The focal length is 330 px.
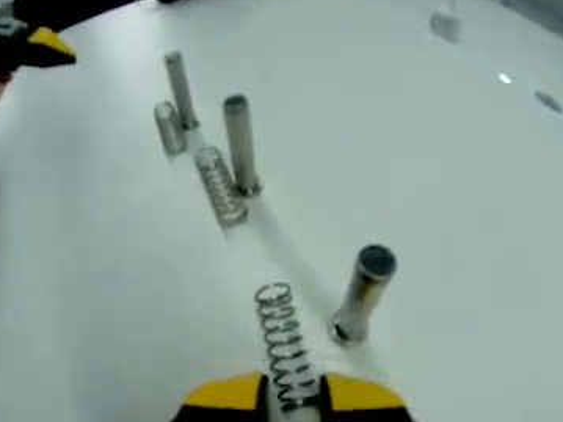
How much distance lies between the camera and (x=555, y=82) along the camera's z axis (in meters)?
0.32

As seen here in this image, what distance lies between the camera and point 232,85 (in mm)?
266

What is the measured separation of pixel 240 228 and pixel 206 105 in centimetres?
12.6

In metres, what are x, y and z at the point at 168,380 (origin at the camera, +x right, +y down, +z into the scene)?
(-0.048, 0.070, 0.119)

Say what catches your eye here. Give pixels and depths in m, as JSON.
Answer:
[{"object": "spring", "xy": [279, 328], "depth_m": 0.134}, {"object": "metal pin", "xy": [361, 291], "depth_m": 0.094}]

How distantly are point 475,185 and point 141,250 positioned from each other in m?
0.20

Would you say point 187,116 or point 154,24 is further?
point 154,24

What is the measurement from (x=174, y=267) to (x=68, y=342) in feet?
0.23

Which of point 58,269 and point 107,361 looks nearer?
point 107,361

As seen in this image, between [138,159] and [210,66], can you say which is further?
[210,66]

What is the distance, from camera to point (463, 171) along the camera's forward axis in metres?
0.19

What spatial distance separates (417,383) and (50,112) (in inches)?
14.84

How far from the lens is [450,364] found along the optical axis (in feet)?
0.39

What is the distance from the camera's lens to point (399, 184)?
0.19 metres

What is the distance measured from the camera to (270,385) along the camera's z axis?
4.65 inches

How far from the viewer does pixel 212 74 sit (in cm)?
28.3

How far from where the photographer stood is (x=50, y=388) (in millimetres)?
111

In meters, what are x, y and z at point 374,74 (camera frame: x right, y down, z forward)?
(0.084, -0.127, 0.279)
